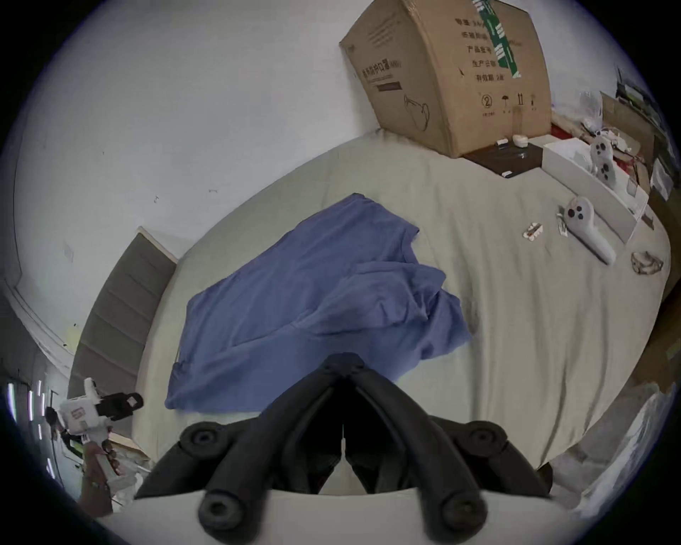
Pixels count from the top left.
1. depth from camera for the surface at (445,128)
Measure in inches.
roughly 15 in
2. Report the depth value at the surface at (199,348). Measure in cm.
roughly 40 cm
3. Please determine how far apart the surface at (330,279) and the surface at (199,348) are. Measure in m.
roughly 0.39 m
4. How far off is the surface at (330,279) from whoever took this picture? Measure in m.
roughly 0.34 m
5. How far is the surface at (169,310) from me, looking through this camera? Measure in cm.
roughly 66 cm
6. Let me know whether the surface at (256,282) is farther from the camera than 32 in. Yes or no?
no
